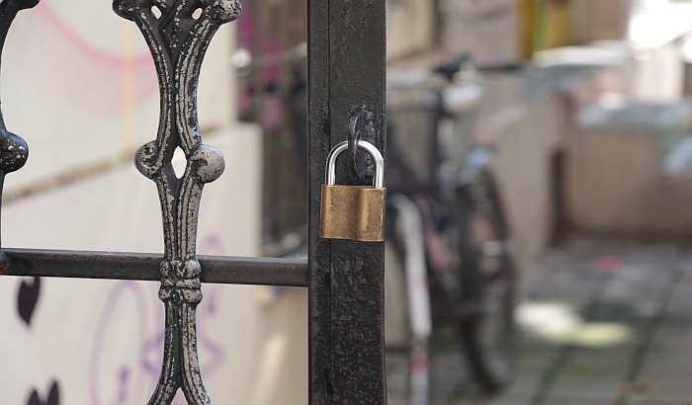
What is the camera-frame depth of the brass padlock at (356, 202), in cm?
112.6
